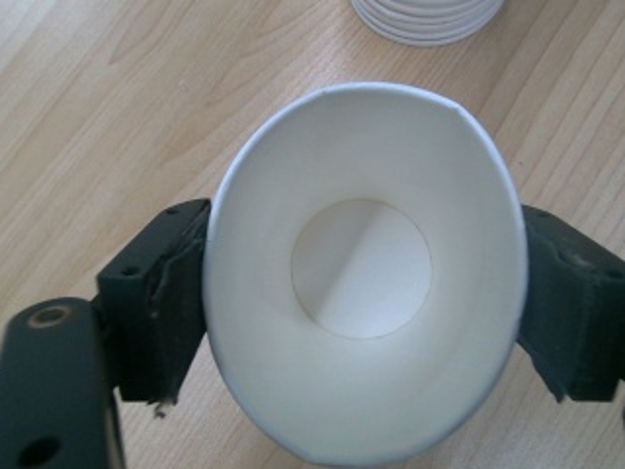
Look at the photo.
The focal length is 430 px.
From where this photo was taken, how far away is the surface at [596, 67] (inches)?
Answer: about 6.7 inches
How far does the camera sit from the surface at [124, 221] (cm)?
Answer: about 18.9 centimeters
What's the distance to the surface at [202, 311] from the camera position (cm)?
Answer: about 9.1 centimeters
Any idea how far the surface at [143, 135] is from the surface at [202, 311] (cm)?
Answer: about 13.2 centimeters
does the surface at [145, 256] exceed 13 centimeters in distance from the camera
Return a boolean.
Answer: false
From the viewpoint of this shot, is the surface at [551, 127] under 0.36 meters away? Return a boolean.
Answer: true
